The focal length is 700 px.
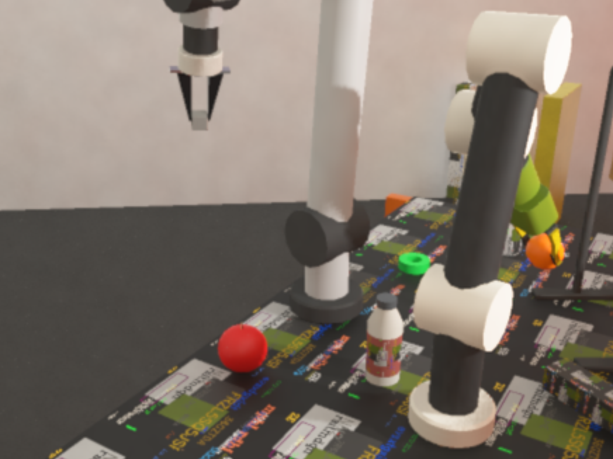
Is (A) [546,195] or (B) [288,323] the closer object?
(A) [546,195]

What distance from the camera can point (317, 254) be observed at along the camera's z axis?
1.159 meters

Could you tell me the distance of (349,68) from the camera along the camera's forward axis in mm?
1048

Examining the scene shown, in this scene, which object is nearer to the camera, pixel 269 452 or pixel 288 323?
pixel 269 452

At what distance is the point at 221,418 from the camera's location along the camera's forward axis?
0.963 m

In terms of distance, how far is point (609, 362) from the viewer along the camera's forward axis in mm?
1077

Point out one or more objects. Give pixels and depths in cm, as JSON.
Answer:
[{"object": "bottle", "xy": [384, 343], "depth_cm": 100.9}]

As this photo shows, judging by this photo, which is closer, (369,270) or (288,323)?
(288,323)

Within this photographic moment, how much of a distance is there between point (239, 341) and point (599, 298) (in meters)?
0.694

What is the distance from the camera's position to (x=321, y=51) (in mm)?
1055

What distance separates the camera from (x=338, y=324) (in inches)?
47.38

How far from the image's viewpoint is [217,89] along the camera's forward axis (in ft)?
4.411

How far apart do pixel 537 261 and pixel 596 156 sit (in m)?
0.230

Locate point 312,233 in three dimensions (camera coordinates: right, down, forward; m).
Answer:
(0.010, 0.007, 1.153)

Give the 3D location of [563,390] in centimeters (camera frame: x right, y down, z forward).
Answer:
(37.0, 23.3, 99.8)

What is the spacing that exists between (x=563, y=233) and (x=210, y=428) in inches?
39.49

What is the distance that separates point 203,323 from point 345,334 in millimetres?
1794

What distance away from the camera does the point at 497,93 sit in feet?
2.690
